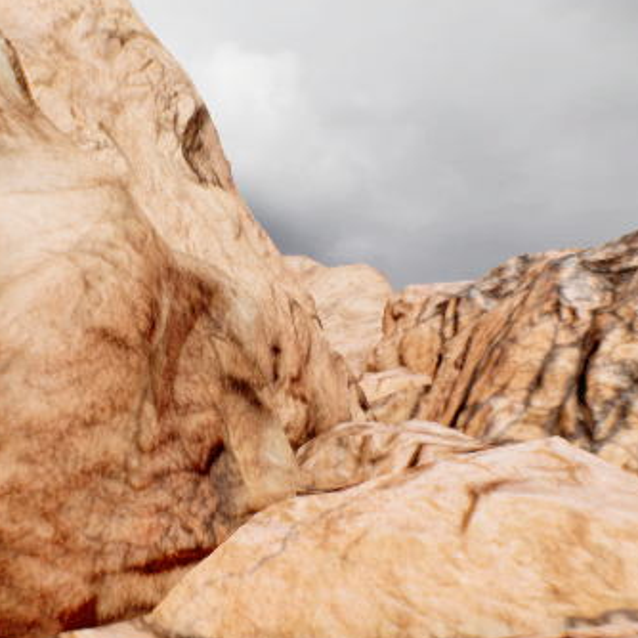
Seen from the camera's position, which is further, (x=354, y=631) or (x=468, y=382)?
(x=468, y=382)

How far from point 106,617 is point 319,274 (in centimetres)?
6354

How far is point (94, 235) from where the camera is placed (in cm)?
894

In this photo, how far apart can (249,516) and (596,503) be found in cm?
552

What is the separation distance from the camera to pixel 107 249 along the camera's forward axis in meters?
9.04

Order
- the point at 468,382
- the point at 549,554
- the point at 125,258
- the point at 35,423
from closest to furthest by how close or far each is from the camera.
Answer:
the point at 35,423
the point at 549,554
the point at 125,258
the point at 468,382

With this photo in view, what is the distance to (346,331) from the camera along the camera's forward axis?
52890mm

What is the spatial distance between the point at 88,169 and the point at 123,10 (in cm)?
1126

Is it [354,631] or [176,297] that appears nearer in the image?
[354,631]

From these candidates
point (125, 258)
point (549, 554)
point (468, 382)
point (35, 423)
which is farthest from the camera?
point (468, 382)

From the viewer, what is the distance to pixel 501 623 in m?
7.88

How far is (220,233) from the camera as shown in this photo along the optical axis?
16.8m

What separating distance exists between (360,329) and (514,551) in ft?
145

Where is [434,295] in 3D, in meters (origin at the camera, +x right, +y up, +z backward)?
(8.28, 1.74, -46.68)

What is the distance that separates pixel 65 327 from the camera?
828 centimetres

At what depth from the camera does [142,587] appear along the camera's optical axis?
9.17 m

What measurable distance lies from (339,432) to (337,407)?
308cm

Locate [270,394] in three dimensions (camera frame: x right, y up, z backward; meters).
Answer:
(-1.13, -1.66, -13.29)

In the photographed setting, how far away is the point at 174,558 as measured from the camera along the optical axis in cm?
950

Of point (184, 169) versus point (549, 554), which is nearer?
point (549, 554)

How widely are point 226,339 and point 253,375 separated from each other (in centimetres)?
112

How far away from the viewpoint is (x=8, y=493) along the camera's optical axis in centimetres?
769

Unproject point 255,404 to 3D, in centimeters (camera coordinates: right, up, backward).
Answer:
(-140, -178, -1266)
